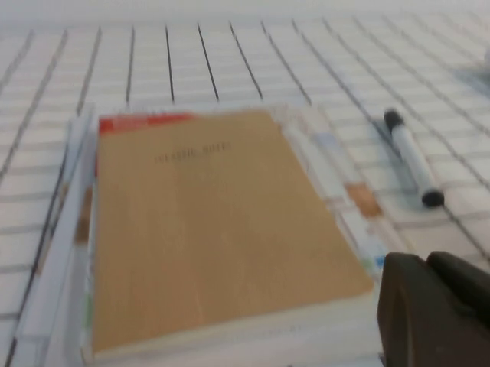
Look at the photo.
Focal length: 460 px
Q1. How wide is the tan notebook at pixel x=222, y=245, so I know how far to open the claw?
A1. 13.4 cm

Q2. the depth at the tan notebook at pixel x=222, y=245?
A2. 25.6 cm

